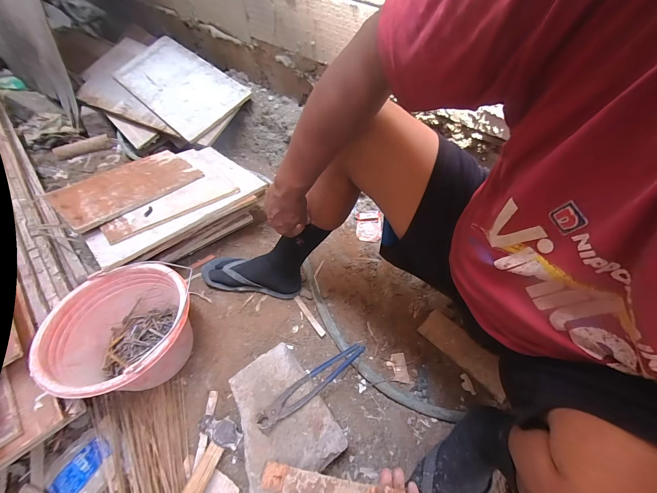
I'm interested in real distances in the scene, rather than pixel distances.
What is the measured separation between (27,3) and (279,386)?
1832 mm

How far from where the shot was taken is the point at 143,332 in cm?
62.5

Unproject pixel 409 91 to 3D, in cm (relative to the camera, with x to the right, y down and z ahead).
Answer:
(8.1, -15.4, 27.6)

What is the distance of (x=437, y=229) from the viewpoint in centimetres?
51.0

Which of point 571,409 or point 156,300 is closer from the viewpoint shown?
point 571,409

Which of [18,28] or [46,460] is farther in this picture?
[18,28]

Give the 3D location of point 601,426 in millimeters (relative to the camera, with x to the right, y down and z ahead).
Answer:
(196, 129, 199)

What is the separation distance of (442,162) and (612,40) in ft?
0.971

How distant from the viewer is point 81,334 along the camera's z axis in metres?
0.565

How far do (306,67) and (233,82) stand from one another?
1.295 ft

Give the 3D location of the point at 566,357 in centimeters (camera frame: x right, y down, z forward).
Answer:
(22.9, 10.7, 26.7)

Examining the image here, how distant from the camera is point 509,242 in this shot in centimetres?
27.0

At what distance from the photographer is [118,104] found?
1233mm

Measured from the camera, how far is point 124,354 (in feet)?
1.951

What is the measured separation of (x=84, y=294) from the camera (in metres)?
0.561

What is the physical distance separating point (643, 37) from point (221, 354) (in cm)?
72.7

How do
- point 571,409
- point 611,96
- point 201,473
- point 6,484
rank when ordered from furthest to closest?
point 6,484
point 201,473
point 571,409
point 611,96

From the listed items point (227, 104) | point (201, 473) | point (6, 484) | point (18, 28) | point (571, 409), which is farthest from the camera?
point (18, 28)

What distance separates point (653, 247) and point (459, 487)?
490mm

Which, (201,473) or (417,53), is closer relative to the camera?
(417,53)

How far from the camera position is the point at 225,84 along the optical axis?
1138 mm

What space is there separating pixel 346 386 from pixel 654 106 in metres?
0.624

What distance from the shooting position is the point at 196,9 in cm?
117.0
